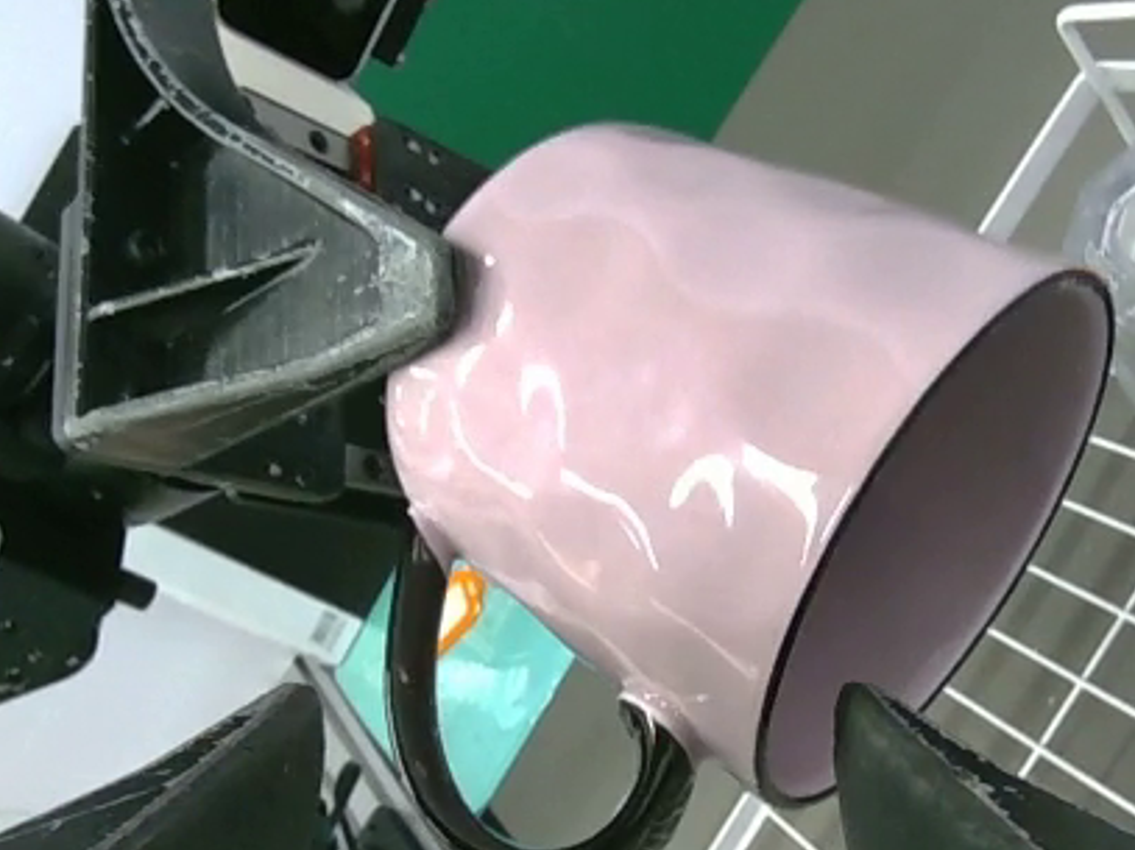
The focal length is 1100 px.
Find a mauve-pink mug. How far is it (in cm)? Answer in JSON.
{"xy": [745, 416], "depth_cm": 13.2}
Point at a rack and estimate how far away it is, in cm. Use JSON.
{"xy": [1091, 689], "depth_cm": 39.2}
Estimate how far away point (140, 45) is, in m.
0.197
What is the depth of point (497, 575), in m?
0.169
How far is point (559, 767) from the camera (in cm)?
59.7
